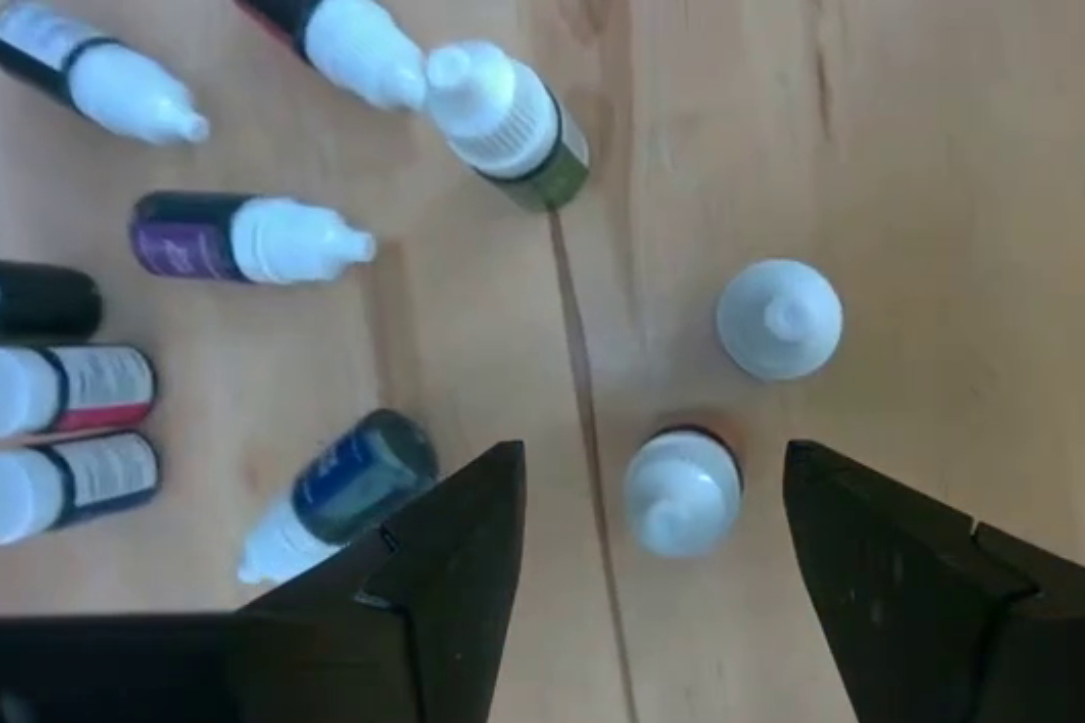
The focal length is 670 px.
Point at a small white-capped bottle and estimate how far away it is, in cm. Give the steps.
Pixel: (103, 80)
Edge pixels: (80, 112), (119, 42)
Apparent span = sqrt((119 - 80)^2 + (112 - 42)^2) = 80 px
Actual span: about 1.7 cm
Depth = focal length * actual span / apparent span = 670 * 1.7 / 80 = 14.2 cm
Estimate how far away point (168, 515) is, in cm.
15.5
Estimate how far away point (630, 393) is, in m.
0.132
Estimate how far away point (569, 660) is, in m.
0.136
